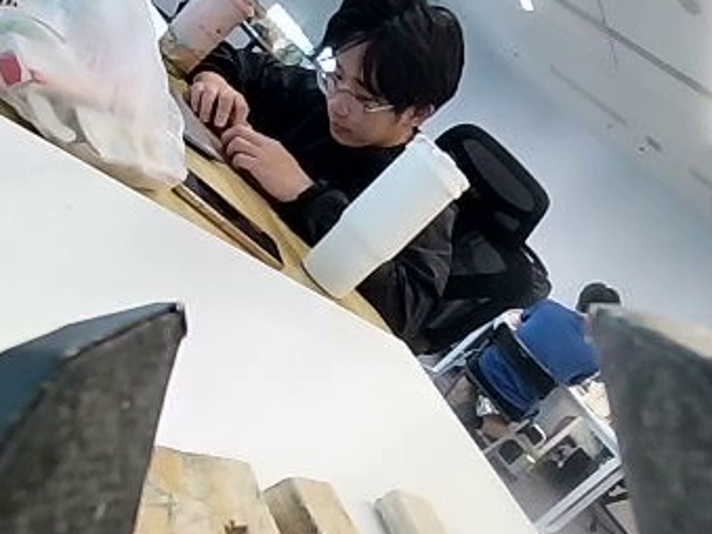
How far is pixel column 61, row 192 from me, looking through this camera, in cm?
37.2 centimeters.

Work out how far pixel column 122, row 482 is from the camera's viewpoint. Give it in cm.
8.0 centimeters.

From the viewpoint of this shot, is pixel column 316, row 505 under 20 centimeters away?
No.

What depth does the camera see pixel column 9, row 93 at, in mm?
442 millimeters.

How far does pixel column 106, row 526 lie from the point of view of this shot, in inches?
3.0 inches.

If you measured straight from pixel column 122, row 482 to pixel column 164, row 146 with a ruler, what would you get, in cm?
47.7 centimeters.

